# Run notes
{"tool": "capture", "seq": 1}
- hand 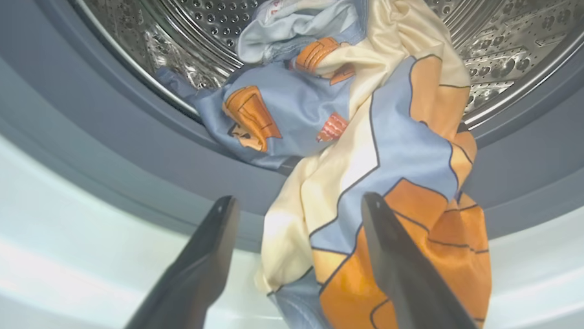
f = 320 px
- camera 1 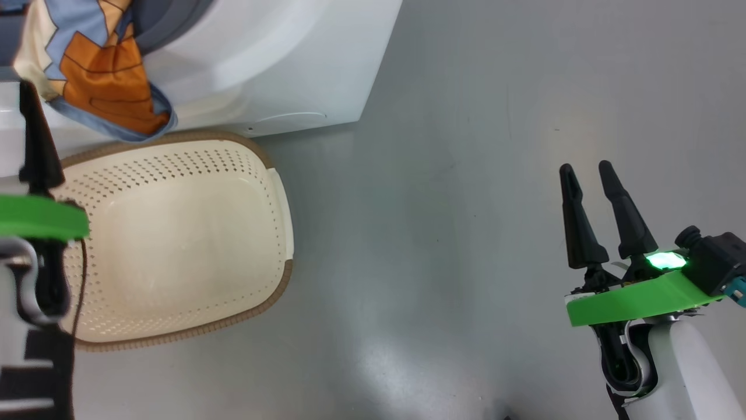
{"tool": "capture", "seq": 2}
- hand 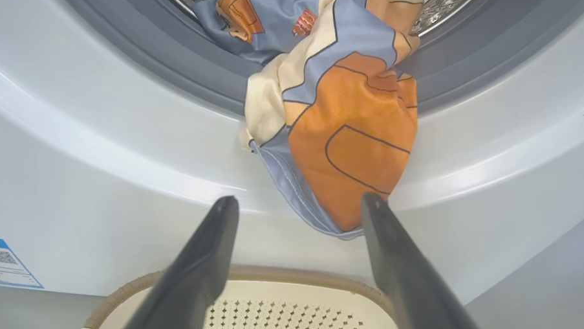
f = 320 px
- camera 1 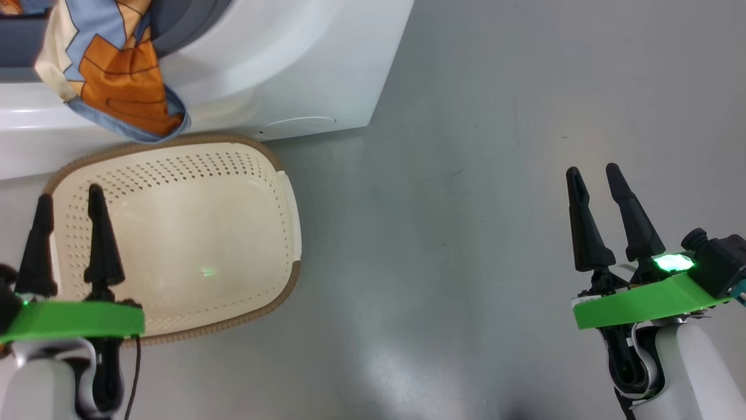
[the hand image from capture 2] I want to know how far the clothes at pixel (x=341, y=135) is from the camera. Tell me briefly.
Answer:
Its depth is about 18.7 cm.
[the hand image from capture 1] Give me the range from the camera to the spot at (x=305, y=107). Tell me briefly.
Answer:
I'd estimate 18.6 cm.
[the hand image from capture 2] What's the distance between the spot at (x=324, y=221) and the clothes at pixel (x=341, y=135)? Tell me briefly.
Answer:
~6.4 cm
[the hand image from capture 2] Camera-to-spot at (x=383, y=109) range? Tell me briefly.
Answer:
It's roughly 18.0 cm from the lens.
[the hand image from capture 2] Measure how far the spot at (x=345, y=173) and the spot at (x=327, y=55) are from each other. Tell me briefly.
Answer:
That's roughly 7.4 cm.
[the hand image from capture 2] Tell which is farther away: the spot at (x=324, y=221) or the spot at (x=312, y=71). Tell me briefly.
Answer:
The spot at (x=324, y=221) is further.
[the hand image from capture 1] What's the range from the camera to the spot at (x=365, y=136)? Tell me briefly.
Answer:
The spot at (x=365, y=136) sits about 16.1 cm away.
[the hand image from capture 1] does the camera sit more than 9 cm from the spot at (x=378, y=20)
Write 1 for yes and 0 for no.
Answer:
1
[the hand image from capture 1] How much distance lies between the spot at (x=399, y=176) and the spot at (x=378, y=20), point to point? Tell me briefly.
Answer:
I'd say 10.5 cm.
